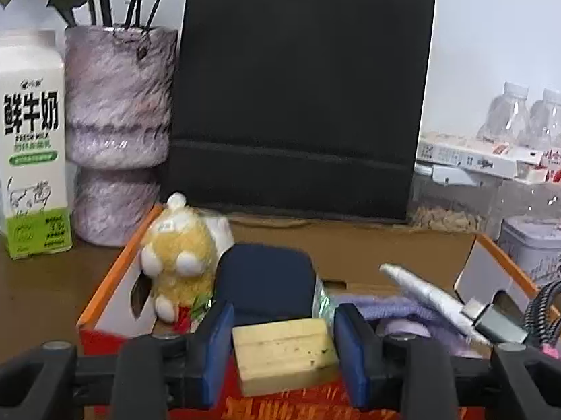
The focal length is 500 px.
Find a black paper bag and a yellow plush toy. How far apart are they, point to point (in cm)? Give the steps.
Black paper bag: at (302, 92), depth ≈ 49.4 cm
Yellow plush toy: at (178, 264), depth ≈ 35.7 cm
Offset in the image plane ≈ 17.8 cm
Depth offset = 49.4 - 35.7 = 13.7 cm
Distance = sqrt(offset in the image plane^2 + depth offset^2) = sqrt(17.8^2 + 13.7^2) = 22.5 cm
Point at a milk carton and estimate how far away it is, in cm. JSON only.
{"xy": [29, 146], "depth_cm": 45.3}
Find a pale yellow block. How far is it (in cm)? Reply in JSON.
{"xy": [285, 356], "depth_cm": 13.6}
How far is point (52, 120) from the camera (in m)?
0.462
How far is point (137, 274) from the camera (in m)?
0.369
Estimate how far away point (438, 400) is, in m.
0.076
